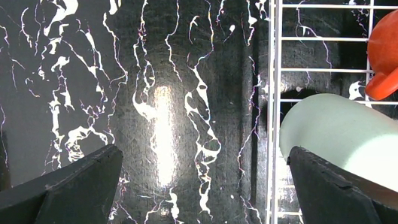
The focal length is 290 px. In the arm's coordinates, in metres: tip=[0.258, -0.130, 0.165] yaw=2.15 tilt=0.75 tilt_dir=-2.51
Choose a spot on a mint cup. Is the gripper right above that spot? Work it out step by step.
Mint cup: at (352, 144)
Where the gripper would land: (215, 114)
Gap right in the picture ≈ 0.078 m
Gap up in the picture ≈ 0.002 m
Picture right, in the arm's axes = (cos(yaw), sin(yaw)) = (cos(2.15), sin(2.15)) = (-0.547, 0.837)
Picture up, in the arm's axes = (-sin(yaw), cos(yaw)) = (-0.837, -0.547)
Move = gap right · picture right + gap up · picture up = 0.078 · (-0.547, 0.837) + 0.002 · (-0.837, -0.547) = (-0.044, 0.064) m
Goal = tip + move = (0.258, -0.130) + (-0.044, 0.064) = (0.214, -0.066) m
Distance to move = √((-0.044)² + 0.064²) = 0.078 m
Lined up (within 0.02 m)? 0.078 ≥ 0.02, so no
